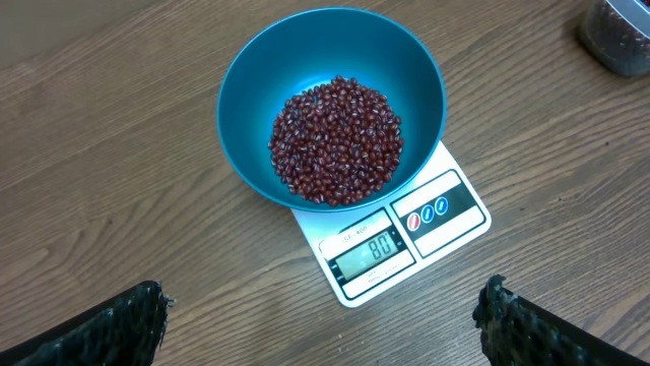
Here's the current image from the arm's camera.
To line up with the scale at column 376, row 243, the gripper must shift right.
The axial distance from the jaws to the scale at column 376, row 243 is 17 cm.
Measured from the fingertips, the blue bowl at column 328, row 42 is 25 cm away.
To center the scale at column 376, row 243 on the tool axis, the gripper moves 4 cm right and 10 cm down.
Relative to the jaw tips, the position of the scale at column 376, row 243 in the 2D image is higher.
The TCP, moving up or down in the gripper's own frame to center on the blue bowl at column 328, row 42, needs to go 6 cm up.
